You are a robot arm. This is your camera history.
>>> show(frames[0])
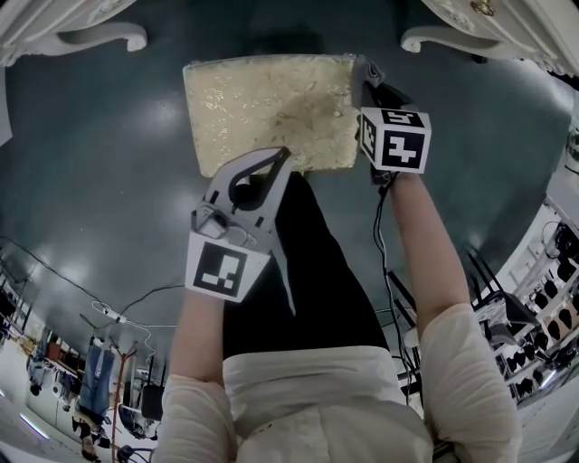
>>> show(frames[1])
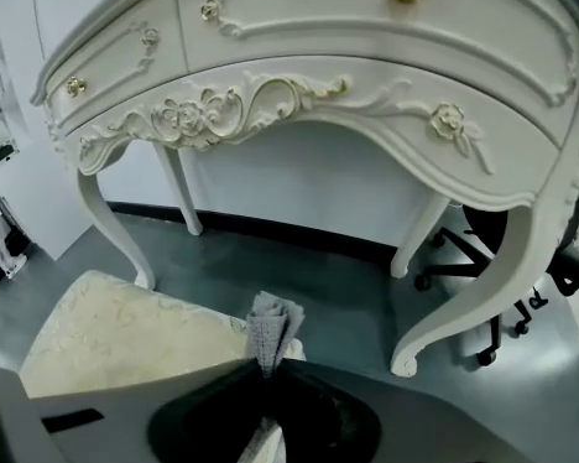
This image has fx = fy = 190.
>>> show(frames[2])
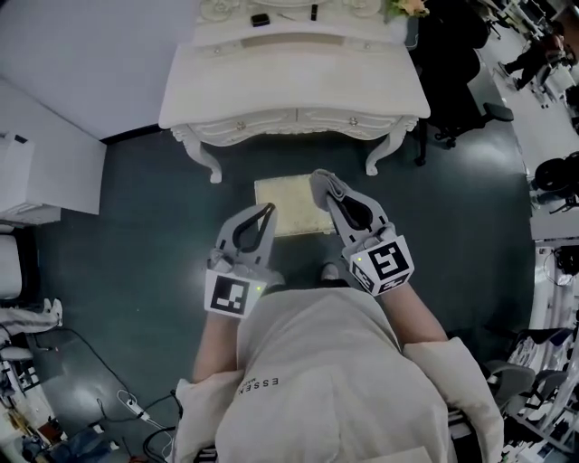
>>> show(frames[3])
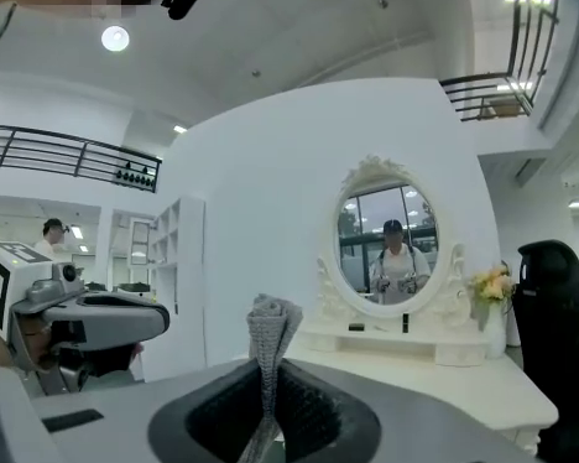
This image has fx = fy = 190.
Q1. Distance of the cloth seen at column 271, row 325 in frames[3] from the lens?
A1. roughly 9.6cm

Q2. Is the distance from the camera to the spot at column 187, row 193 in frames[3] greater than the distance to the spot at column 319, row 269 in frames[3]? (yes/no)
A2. yes

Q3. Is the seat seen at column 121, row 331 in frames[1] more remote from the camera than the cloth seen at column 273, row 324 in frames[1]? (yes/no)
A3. yes

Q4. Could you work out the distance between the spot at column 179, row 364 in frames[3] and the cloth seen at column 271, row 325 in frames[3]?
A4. roughly 181.4cm

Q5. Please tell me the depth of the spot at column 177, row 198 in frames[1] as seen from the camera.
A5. roughly 74.8cm

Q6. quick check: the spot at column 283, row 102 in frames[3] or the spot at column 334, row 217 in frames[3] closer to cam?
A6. the spot at column 334, row 217 in frames[3]

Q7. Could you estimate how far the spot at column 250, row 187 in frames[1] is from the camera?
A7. roughly 75.5cm

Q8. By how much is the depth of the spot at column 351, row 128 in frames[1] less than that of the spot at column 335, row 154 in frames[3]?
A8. 84.5cm

